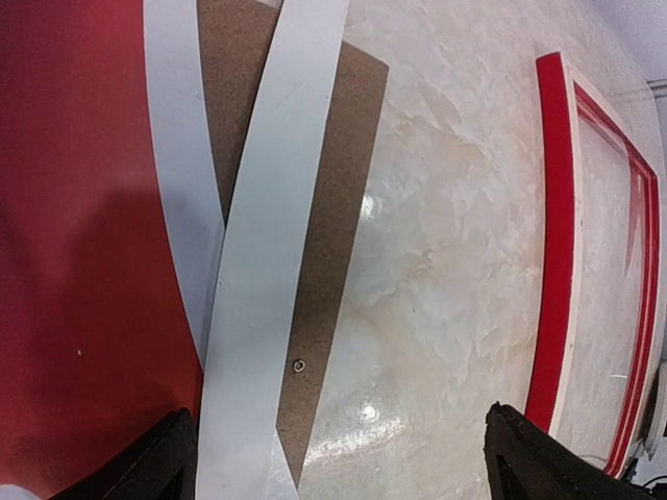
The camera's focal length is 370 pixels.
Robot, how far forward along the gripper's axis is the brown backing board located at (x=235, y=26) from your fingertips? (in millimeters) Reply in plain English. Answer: In the pointing direction, the distance still to close between the jaws and the brown backing board located at (x=235, y=26) is 66 mm.
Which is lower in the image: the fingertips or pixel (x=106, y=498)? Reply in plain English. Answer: In the image, pixel (x=106, y=498) appears lower than the fingertips.
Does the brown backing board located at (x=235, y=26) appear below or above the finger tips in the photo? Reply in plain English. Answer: In the photo, the brown backing board located at (x=235, y=26) is above the finger tips.
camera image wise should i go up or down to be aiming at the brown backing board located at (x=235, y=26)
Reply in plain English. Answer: To face the brown backing board located at (x=235, y=26) head-on, the arm should shift in its camera frame up.
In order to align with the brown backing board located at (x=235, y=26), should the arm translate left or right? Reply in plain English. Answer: The brown backing board located at (x=235, y=26) lies to the gripper's left.
